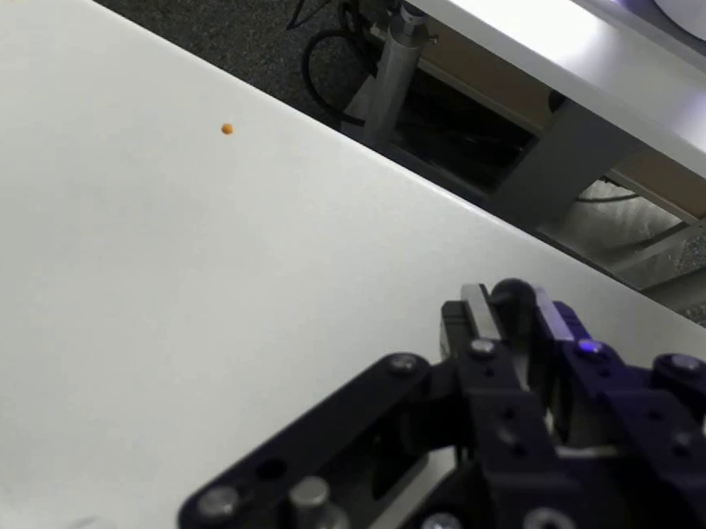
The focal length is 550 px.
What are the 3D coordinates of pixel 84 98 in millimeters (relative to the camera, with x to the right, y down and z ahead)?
(-101, -63, 217)

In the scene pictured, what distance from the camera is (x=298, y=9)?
128.6 cm

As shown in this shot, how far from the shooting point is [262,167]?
217 mm

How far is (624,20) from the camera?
0.452m

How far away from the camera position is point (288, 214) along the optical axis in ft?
0.699

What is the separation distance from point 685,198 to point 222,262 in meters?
0.750

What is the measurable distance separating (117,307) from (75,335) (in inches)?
0.60

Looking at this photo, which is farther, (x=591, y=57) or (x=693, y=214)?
(x=693, y=214)

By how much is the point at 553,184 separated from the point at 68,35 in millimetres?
553

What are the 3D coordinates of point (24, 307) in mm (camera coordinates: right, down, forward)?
(-108, 14, 193)

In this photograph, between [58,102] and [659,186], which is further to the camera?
[659,186]

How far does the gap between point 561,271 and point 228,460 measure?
14.4 cm

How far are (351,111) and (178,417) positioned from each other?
755mm

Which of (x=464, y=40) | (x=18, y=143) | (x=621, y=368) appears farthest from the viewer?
(x=464, y=40)

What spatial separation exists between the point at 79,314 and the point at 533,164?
0.556m

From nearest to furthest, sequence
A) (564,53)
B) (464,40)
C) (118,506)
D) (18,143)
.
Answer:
1. (118,506)
2. (18,143)
3. (564,53)
4. (464,40)

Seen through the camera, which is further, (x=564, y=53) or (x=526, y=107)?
(x=526, y=107)

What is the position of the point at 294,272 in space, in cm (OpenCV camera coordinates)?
(-2.1, 0.3, 20.7)

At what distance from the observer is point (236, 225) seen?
210 millimetres

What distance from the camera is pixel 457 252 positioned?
21.7cm

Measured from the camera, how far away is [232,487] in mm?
87

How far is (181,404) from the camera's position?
7.46 inches

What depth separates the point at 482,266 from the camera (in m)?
0.216
